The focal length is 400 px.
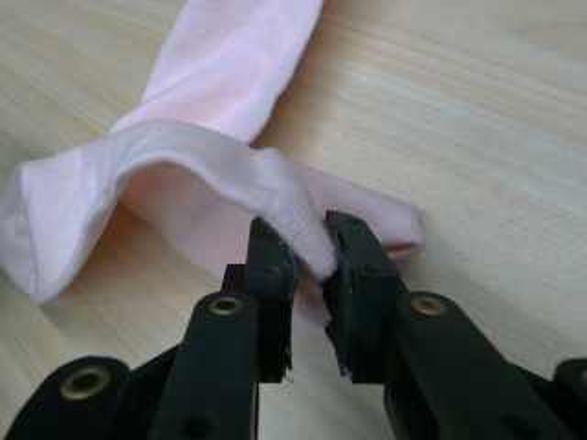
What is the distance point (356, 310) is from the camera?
0.241 ft

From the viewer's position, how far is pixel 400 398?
0.231ft

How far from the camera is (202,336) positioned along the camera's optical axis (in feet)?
0.198

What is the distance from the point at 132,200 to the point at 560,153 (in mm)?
139

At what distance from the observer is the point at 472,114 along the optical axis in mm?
130

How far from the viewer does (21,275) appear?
0.503ft

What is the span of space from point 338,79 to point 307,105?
0.015m

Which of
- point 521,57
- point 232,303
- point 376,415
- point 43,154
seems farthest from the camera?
point 43,154

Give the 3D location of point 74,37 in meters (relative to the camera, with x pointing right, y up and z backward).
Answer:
(-0.120, 0.100, -0.209)

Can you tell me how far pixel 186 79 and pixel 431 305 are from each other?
0.432ft

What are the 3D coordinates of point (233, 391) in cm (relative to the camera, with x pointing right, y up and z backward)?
(-0.8, -2.2, -5.0)

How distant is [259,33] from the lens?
0.486 ft

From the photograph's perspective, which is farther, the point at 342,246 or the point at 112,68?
the point at 112,68

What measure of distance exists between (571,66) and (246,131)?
0.104m

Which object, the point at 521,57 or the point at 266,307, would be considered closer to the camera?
the point at 266,307

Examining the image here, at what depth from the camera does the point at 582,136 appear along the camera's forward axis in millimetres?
119

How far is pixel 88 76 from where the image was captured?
194 millimetres

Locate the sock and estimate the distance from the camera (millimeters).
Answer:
[195, 165], 87 millimeters
